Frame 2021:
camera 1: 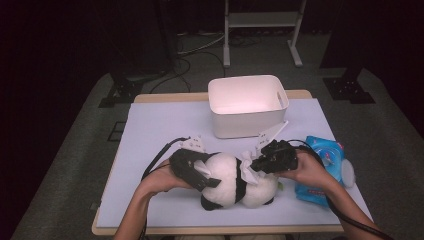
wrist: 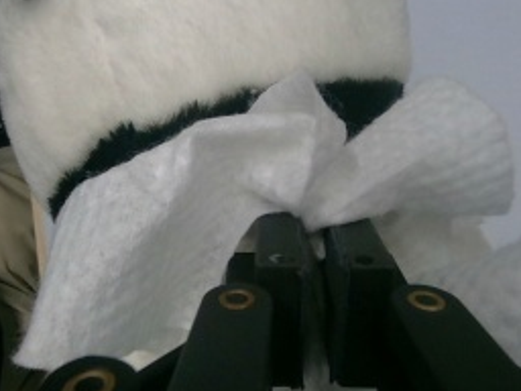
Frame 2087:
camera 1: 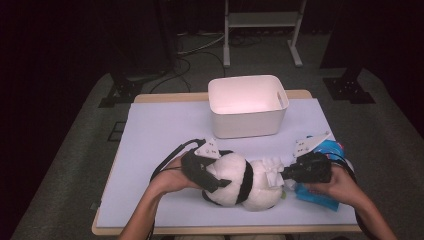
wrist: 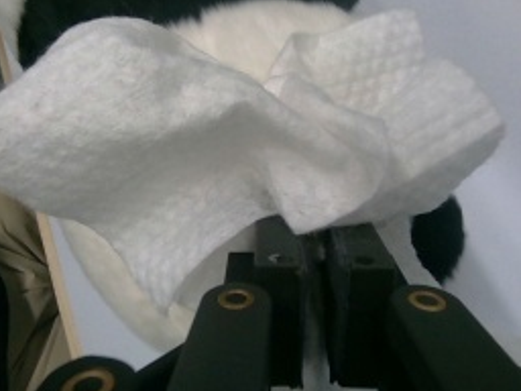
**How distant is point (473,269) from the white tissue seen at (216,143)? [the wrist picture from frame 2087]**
Point (473,269) lies at a distance from the white tissue seen at (216,143) of about 0.15 m.

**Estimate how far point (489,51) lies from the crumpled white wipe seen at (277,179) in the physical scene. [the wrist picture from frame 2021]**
The estimated distance from point (489,51) to the crumpled white wipe seen at (277,179) is 0.22 m.

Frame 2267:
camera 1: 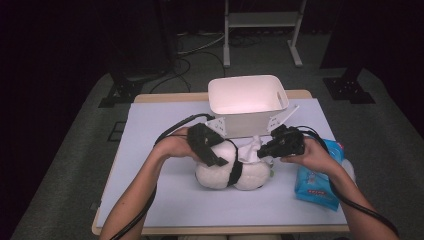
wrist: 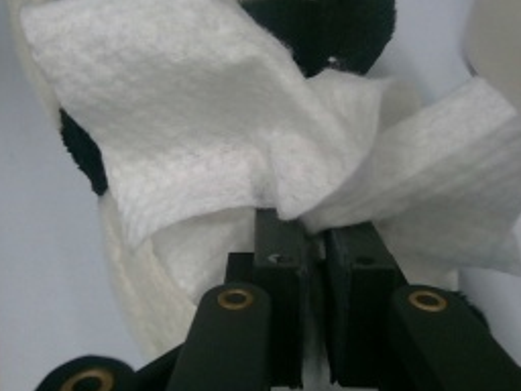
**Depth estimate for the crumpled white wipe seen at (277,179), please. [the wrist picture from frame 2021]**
Seen from the camera, the crumpled white wipe seen at (277,179) lies at a depth of 0.09 m.

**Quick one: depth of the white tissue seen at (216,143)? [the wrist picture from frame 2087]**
From where the picture was taken, the white tissue seen at (216,143) is about 0.09 m away.

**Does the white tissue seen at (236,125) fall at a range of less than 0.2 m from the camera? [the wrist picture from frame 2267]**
yes

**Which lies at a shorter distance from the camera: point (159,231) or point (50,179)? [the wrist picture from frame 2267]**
Comparing point (159,231) and point (50,179), the smaller distance from the camera belongs to point (159,231).

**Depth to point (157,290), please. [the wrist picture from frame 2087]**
The camera is separated from point (157,290) by 0.10 m.

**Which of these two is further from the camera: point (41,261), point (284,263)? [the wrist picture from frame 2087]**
Comparing how far point (41,261) and point (284,263) are from the camera, the farther is point (41,261).

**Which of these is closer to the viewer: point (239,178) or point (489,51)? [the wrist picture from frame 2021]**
Of point (239,178) and point (489,51), the one in front from the camera's view is point (239,178).

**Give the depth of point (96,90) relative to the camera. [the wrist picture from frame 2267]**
From the lens, point (96,90) is about 0.09 m away.

